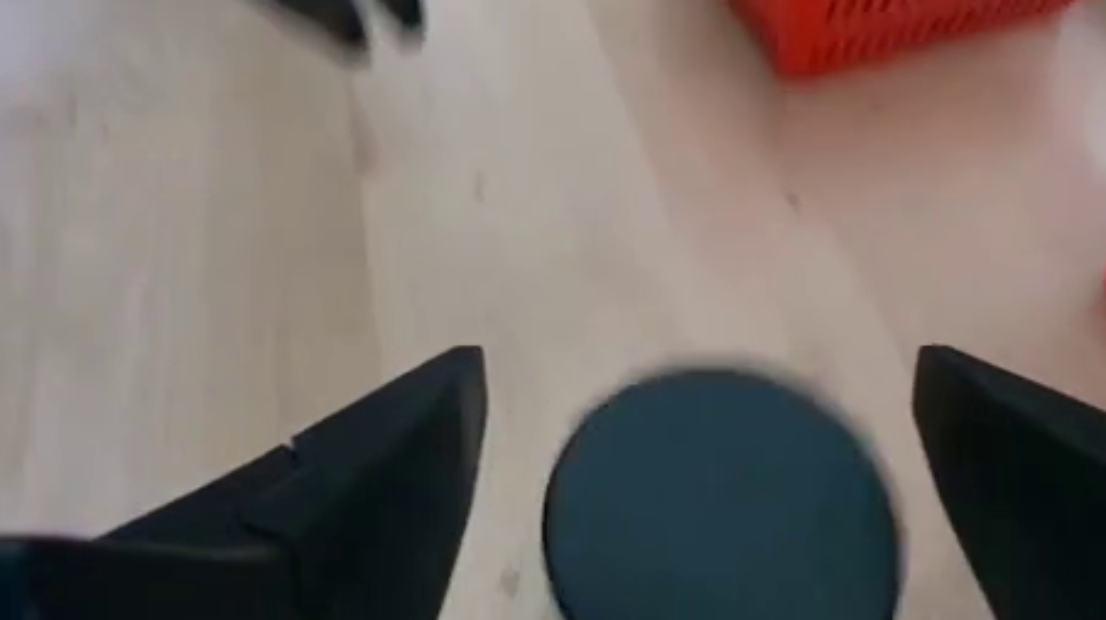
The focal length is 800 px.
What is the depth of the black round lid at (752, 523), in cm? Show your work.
Real size ≈ 4.0 cm
Opposite edges: (543, 523), (898, 523)
Size in the image = 898 − 543 = 355 px
Depth = focal length × real size ÷ size in the image = 800 × 4.0 ÷ 355 = 9.0 cm
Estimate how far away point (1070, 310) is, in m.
0.220
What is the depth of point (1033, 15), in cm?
28.7
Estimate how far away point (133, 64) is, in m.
0.273
